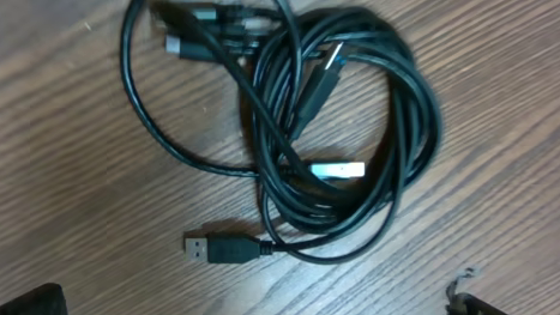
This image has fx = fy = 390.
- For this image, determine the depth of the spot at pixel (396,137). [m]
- 0.21 m.
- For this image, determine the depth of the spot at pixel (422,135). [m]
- 0.21 m.
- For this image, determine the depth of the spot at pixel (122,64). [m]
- 0.18 m.
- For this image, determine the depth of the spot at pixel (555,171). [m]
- 0.25 m.
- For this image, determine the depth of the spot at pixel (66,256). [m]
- 0.20 m.
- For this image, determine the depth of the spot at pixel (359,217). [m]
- 0.21 m.
